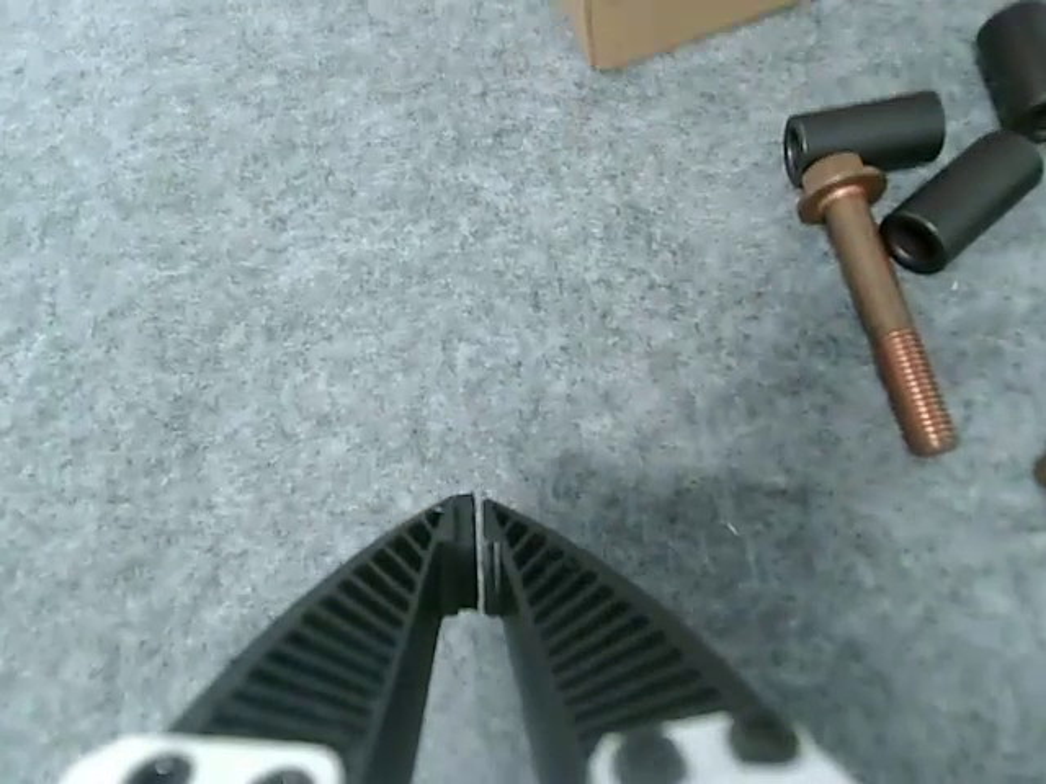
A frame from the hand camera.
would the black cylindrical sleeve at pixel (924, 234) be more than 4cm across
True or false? false
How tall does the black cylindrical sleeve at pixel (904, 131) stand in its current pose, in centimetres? 1.8
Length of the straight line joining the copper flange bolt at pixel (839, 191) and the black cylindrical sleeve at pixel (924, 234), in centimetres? 2.2
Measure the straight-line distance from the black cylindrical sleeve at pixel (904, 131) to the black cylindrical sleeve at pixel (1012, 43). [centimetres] 4.2
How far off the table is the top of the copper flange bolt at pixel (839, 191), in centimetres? 1.7
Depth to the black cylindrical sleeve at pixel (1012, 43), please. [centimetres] 18.9
